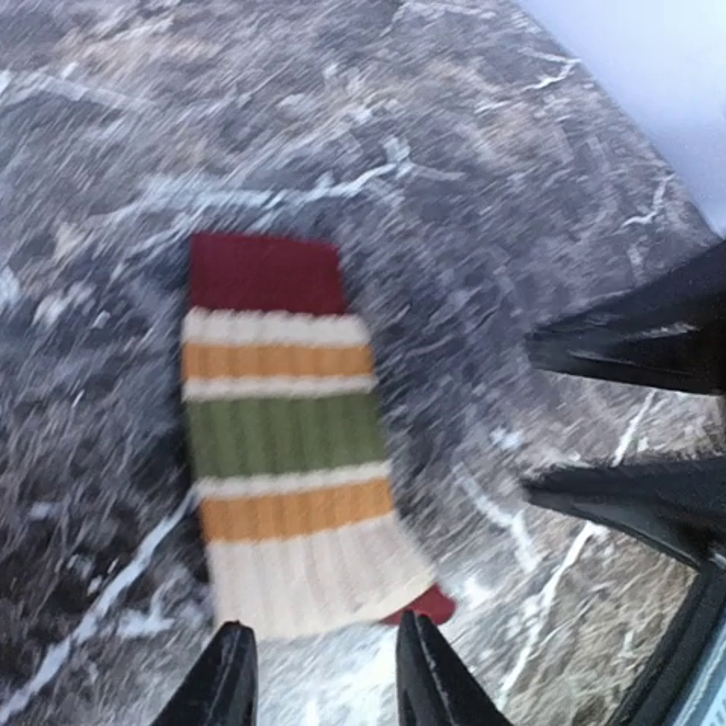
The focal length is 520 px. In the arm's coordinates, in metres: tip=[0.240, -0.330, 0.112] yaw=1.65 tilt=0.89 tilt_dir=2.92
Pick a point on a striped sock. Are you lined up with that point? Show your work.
Striped sock: pixel (313, 555)
Where the gripper would land if lowered vertically: (231, 608)
Error right in the picture: about 0.029 m
Error up in the picture: about 0.021 m
Picture right, in the arm's axes = (cos(yaw), sin(yaw)) = (cos(1.65), sin(1.65)) = (-0.079, 0.997)
Picture up, in the arm's axes = (-sin(yaw), cos(yaw)) = (-0.997, -0.079)
Move = error right * picture right + error up * picture up = 0.029 * (-0.079, 0.997) + 0.021 * (-0.997, -0.079) = (-0.023, 0.027) m
New position = tip + move = (0.240, -0.330) + (-0.023, 0.027) = (0.217, -0.303) m
Length of the move = sqrt((-0.023)^2 + 0.027^2) = 0.035 m
Lined up (within 0.02 m)? 0.035 >= 0.02, so no
